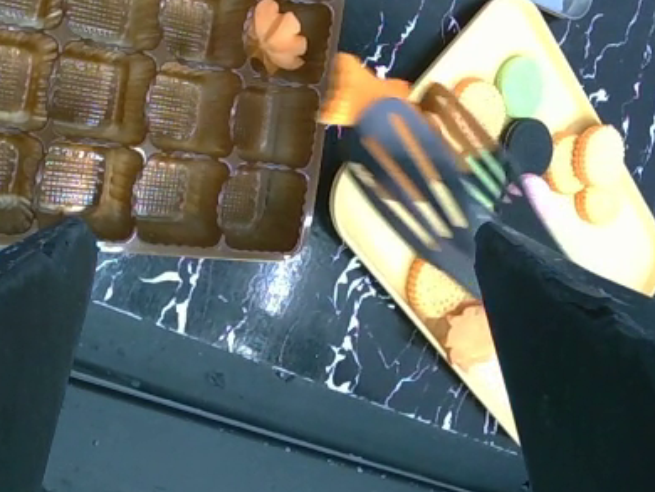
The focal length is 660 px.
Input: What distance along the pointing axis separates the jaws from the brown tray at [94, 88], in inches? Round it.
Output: 6 inches.
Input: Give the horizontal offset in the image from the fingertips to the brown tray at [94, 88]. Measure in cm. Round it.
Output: Left by 10 centimetres.
